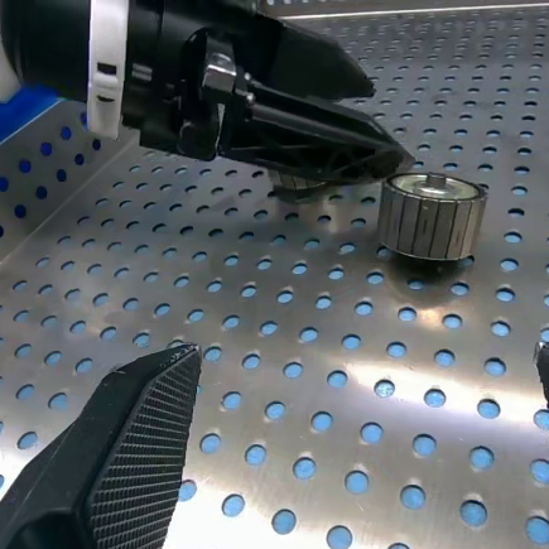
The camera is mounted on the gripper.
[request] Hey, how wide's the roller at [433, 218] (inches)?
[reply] The roller at [433, 218]: about 1.5in.
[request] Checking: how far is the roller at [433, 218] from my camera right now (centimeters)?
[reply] It's roughly 17.6cm from the lens.
